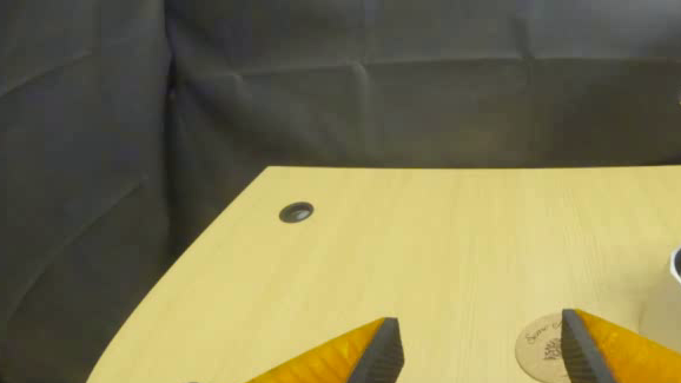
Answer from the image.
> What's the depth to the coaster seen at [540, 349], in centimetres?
32.3 cm.
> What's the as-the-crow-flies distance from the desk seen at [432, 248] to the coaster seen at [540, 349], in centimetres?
23.1 cm.
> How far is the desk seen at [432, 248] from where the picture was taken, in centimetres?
52.0 cm.
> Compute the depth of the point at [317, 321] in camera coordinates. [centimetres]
44.2 cm.
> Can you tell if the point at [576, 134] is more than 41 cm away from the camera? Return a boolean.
True
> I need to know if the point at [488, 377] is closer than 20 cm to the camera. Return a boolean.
False
